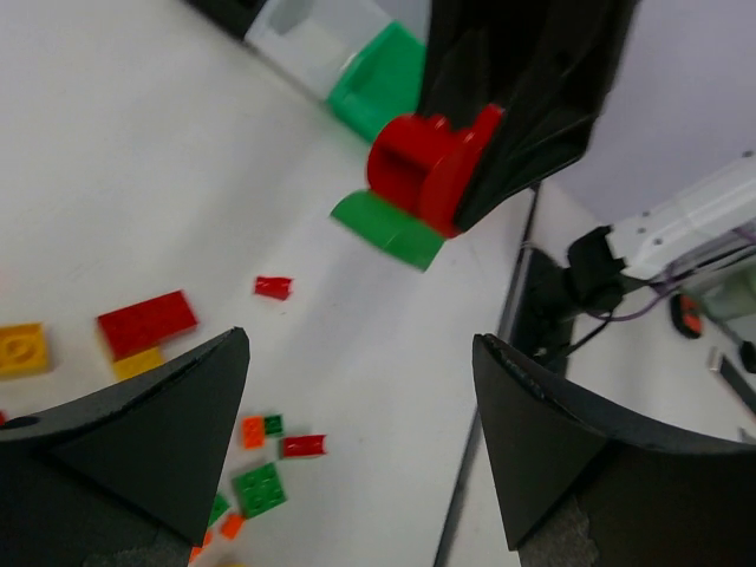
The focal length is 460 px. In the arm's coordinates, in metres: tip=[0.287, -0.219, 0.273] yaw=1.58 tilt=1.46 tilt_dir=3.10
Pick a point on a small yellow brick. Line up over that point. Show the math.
Small yellow brick: at (21, 341)
Spot straight below the gripper: (204, 474)
Offset right in the picture ≈ -0.140 m
Offset up in the picture ≈ 0.067 m
Picture right, in the arm's axes = (cos(yaw), sin(yaw)) = (cos(1.58), sin(1.58)) = (-0.009, 1.000)
Picture up, in the arm's axes = (-sin(yaw), cos(yaw)) = (-1.000, -0.009)
Move = offset right * picture right + offset up * picture up = -0.140 * (-0.009, 1.000) + 0.067 * (-1.000, -0.009) = (-0.066, -0.141) m
Target = tip + move = (0.287, -0.219) + (-0.066, -0.141) = (0.221, -0.360) m
Length of the move = sqrt((-0.066)^2 + (-0.141)^2) = 0.156 m
Lined up to begin with (within 0.02 m)? 0.156 >= 0.02, so no
